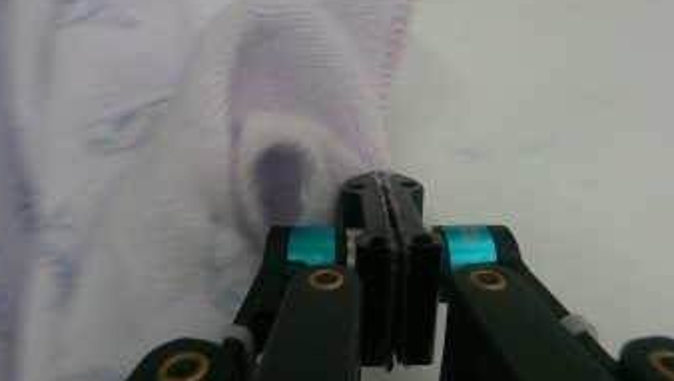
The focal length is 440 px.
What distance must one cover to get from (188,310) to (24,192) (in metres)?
0.056

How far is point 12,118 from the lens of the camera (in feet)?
0.405

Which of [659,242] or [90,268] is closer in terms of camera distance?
[90,268]

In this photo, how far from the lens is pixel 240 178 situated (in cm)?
10.0

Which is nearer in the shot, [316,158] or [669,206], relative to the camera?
[316,158]

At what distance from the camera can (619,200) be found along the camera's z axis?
12.5 centimetres

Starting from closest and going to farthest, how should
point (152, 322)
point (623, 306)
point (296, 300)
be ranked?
point (296, 300)
point (152, 322)
point (623, 306)

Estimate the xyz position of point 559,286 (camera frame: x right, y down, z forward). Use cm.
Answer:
(5.8, 2.5, 11.4)

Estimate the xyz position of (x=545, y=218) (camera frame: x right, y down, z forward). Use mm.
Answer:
(59, 8, 123)

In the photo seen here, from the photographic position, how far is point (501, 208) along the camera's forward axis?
0.125 metres

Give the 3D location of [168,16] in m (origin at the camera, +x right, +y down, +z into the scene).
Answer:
(-0.061, -0.063, 0.156)

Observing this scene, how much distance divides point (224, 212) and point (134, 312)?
2.8 centimetres

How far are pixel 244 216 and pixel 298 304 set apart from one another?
0.041 metres

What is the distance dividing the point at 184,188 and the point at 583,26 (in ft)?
0.498

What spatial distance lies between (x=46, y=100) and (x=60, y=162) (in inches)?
1.06

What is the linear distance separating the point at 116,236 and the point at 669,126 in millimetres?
163

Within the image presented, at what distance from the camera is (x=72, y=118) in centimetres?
12.0

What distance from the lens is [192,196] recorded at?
99 mm

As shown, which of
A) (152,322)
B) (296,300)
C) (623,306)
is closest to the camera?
(296,300)

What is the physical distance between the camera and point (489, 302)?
6.4cm

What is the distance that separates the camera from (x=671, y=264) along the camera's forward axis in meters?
0.116

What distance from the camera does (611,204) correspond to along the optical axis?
12.5 cm
